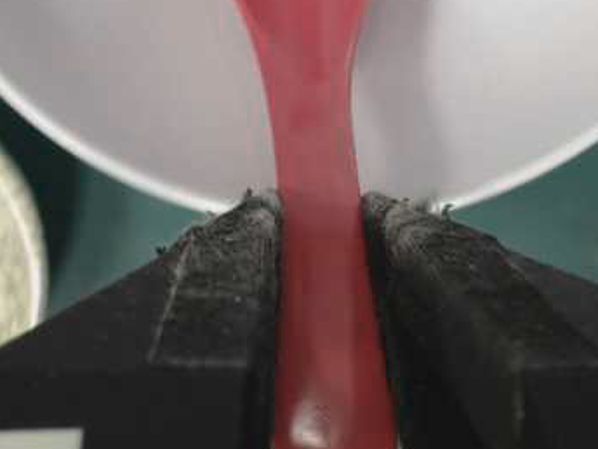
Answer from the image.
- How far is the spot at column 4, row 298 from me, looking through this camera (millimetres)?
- 264 mm
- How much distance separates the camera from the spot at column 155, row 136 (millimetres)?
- 201 mm
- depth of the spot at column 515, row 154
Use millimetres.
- 195 mm
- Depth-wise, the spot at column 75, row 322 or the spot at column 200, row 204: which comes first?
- The spot at column 75, row 322
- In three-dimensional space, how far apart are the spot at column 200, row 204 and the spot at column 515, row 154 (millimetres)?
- 55 mm
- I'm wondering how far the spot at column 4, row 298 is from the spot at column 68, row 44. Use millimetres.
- 85 mm
